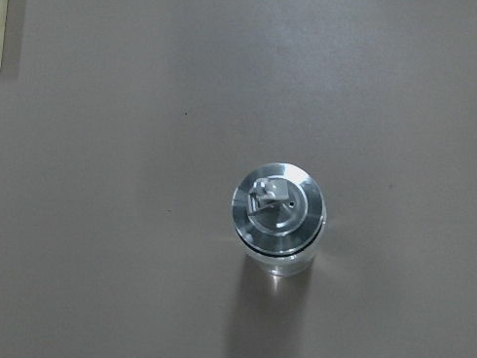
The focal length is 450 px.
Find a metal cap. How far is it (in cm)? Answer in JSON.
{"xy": [277, 202], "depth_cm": 23.5}
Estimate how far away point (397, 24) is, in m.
0.43
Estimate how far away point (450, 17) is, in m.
0.43
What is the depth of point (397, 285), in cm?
39.1
